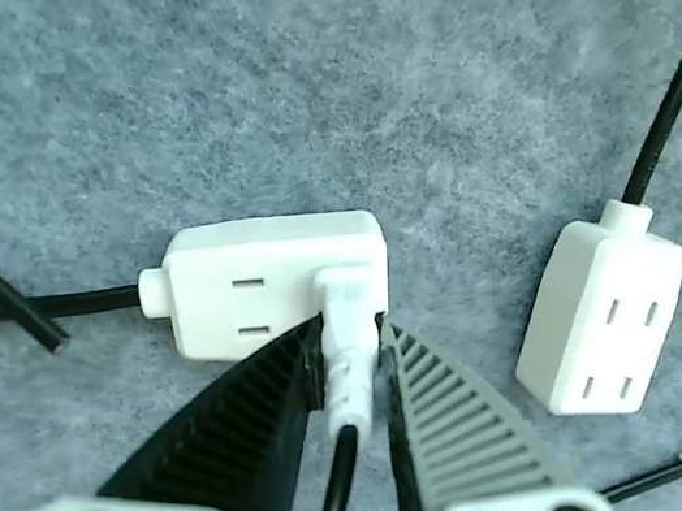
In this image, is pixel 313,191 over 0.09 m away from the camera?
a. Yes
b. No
a
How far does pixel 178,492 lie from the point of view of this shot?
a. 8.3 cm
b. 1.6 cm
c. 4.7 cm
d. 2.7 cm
a
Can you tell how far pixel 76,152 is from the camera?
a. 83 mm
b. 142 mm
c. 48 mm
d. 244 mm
b
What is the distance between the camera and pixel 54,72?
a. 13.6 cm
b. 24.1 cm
a
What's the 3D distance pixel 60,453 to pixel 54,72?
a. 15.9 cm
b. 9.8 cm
b
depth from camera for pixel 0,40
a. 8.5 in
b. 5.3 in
b
